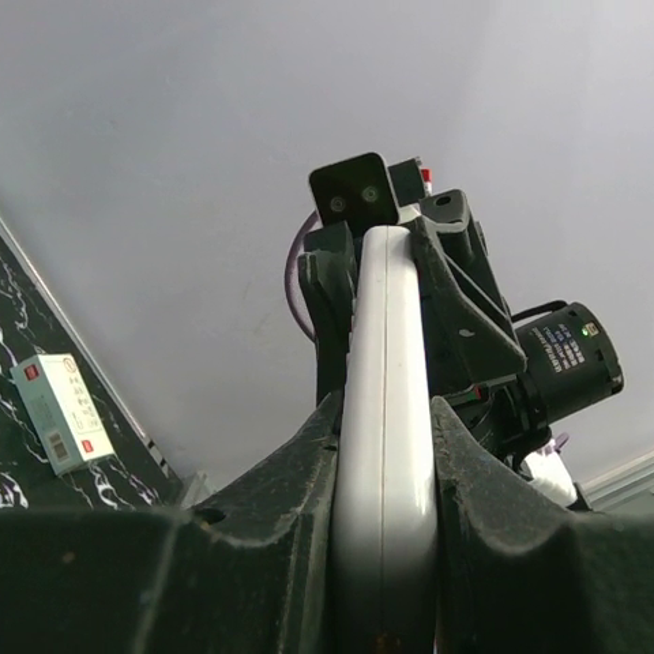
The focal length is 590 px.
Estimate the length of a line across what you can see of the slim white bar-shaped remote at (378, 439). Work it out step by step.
Real span ≈ 1.6 cm
Opposite edges: (339, 439), (431, 439)
Span in the image = 431 − 339 = 92 px
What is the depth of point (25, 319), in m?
0.615
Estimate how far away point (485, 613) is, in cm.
6.1
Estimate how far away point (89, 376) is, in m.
0.686
